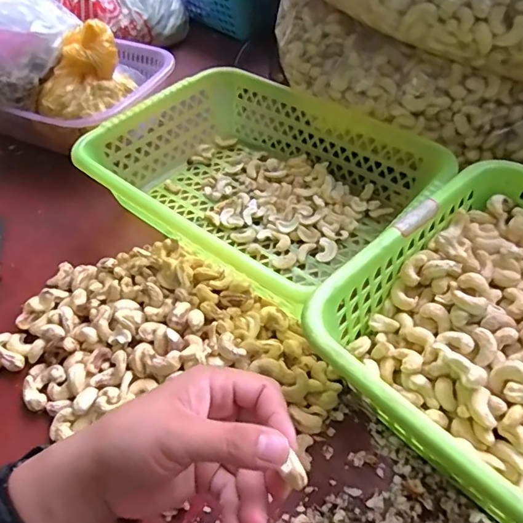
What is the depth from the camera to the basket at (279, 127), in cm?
49.8
